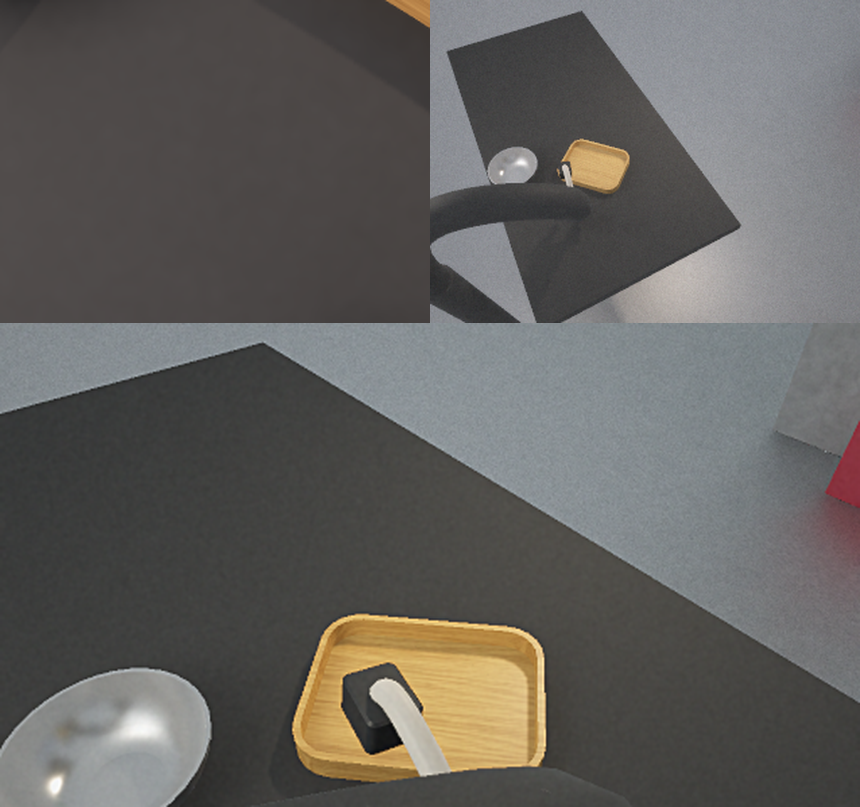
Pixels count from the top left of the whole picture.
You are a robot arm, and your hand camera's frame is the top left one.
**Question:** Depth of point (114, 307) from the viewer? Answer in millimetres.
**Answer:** 166 millimetres

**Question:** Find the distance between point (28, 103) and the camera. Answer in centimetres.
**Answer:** 18.6 centimetres

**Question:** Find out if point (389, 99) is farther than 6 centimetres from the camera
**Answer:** yes

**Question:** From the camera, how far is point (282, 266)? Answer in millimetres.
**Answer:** 145 millimetres

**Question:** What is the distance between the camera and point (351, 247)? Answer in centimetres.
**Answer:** 13.7 centimetres

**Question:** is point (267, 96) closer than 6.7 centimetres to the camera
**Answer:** no

